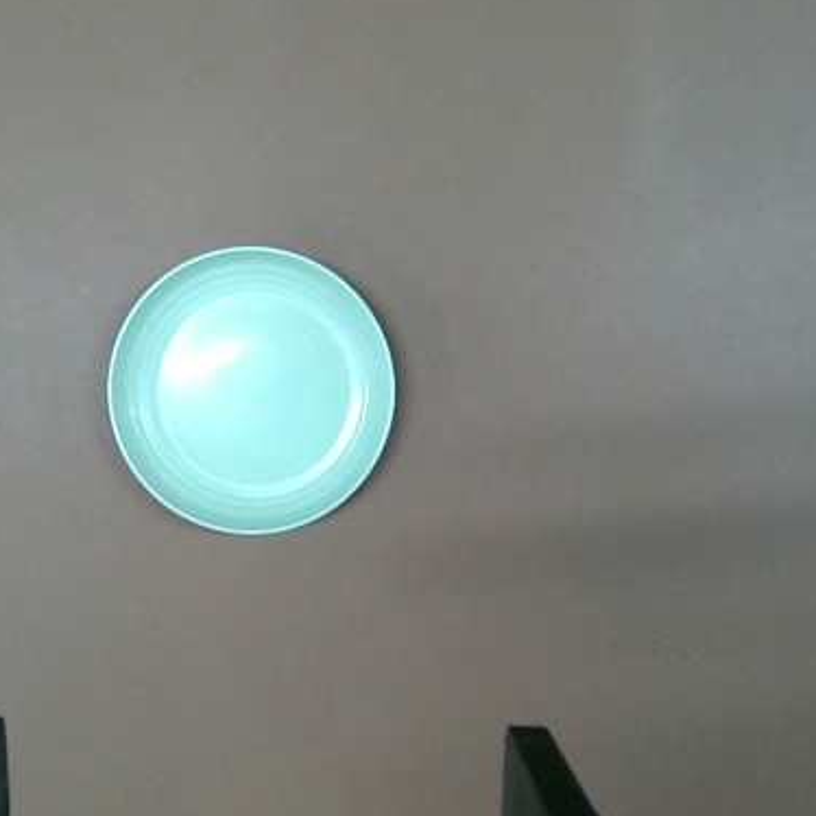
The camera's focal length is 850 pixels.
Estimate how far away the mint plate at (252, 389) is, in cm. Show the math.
True span ≈ 20.1 cm
Edges: (108, 390), (396, 390)
Apparent span = 396 - 108 = 288 px
Distance from the camera = focal length · true span / apparent span = 850 · 20.1 / 288 = 59.3 cm
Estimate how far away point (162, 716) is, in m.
0.64
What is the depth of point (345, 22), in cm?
59.0
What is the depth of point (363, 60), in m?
0.59
